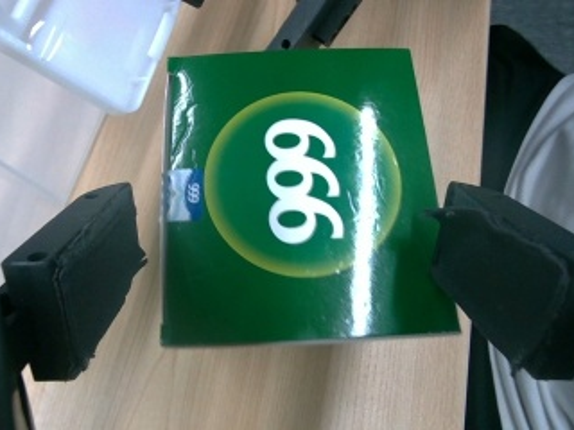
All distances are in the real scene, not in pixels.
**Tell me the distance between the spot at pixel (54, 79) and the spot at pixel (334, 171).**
Roughly 9.9 cm.

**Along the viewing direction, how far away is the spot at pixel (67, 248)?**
Depth: 6.8 cm.

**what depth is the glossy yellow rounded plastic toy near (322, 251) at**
I can't tell, because I don't see any glossy yellow rounded plastic toy.

